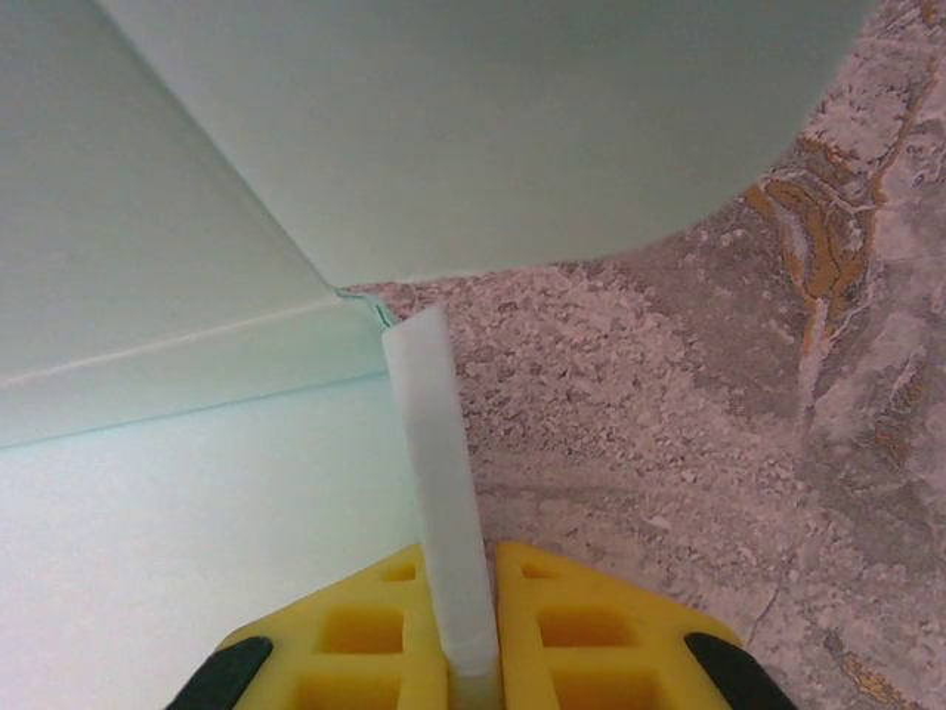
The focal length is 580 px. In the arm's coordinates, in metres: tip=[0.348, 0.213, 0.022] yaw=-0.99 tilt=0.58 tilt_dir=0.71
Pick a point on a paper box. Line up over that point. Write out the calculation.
Paper box: at (266, 503)
Where the gripper would land: (485, 562)
Gap right in the image ≈ -0.040 m
Gap up in the image ≈ 0.011 m
Image right, in the arm's axes = (cos(yaw), sin(yaw)) = (cos(-0.99), sin(-0.99)) = (0.549, -0.836)
Image up, in the arm's axes = (-sin(yaw), cos(yaw)) = (0.836, 0.549)
Move = gap right × image right + gap up × image up = -0.040 × (0.549, -0.836) + 0.011 × (0.836, 0.549) = (-0.013, 0.039) m
Target = tip + move = (0.348, 0.213) + (-0.013, 0.039) = (0.335, 0.252) m
Distance to move = √((-0.013)² + 0.039²) = 0.041 m
Lined up to begin with (within 0.02 m)? 0.041 ≥ 0.02, so no
